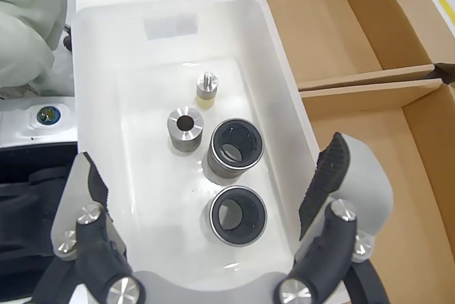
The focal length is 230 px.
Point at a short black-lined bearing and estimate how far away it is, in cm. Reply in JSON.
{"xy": [237, 212], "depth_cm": 23.2}
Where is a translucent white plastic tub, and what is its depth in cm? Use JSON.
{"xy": [156, 48], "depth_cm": 28.6}
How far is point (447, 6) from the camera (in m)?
1.377
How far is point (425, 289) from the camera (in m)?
0.259
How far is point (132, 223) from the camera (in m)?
0.256
